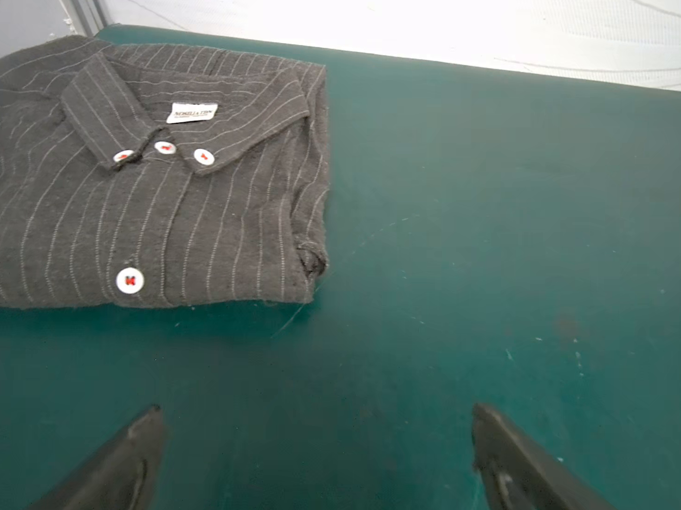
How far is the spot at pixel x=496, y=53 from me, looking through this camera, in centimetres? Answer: It's 36.1 centimetres away.
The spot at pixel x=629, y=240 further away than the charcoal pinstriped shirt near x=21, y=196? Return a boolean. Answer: true
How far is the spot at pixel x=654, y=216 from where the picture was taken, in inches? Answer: Maybe 9.9 inches.
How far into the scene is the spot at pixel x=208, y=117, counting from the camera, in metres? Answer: Roughly 0.205 metres from the viewpoint.
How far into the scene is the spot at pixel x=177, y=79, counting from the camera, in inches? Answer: 8.8 inches, roughly.
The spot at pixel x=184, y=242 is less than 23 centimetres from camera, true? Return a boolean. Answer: true
